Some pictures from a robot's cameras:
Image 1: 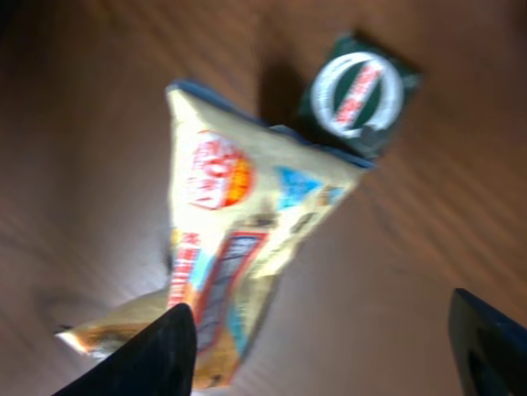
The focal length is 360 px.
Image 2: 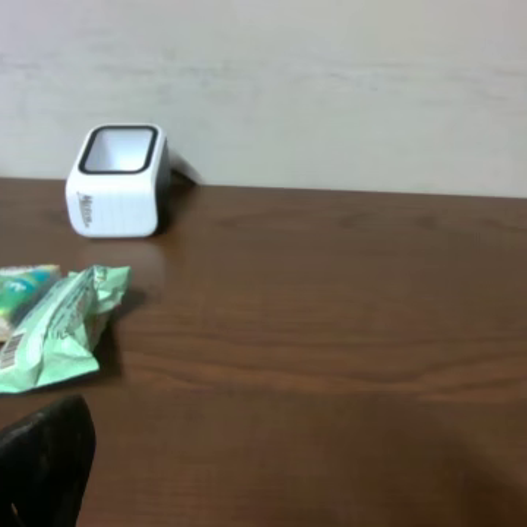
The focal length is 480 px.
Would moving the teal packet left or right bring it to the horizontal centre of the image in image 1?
left
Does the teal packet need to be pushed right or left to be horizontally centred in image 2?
right
